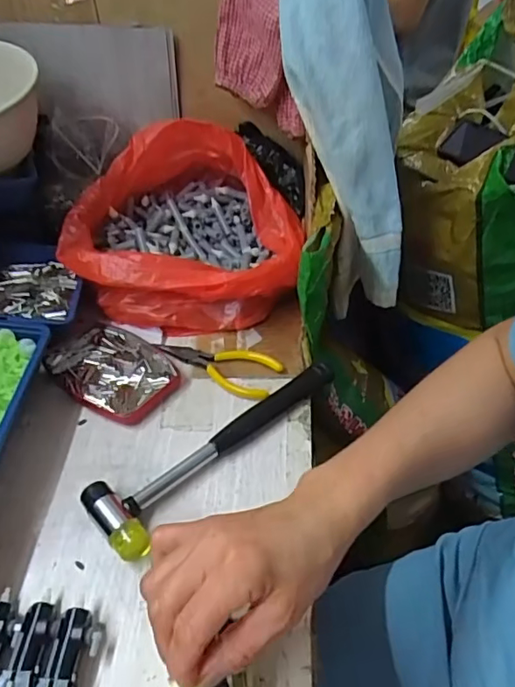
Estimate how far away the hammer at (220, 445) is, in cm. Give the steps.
Opposite edges: (120, 557), (324, 364)
True size across the line of sight ≈ 22.9 cm
Size in pixels = √((324 − 120)² + (557 − 364)²) = 281 px
Focal length ≈ 540 px
Depth = focal length × true size / size in pixels = 540 × 22.9 / 281 = 44.0 cm
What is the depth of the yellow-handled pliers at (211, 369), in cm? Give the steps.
Opposite edges: (153, 344), (282, 373)
True size across the line of sight ≈ 12.3 cm
Size in pixels = √((282 − 153)² + (373 − 344)²) = 132 px
Depth = focal length × true size / size in pixels = 540 × 12.3 / 132 = 50.3 cm
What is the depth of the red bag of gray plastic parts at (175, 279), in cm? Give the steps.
Opposite edges: (57, 242), (303, 241)
True size across the line of sight ≈ 26.0 cm
Size in pixels = √((303 − 57)² + (242 − 241)²) = 246 px
Depth = focal length × true size / size in pixels = 540 × 26.0 / 246 = 57.1 cm
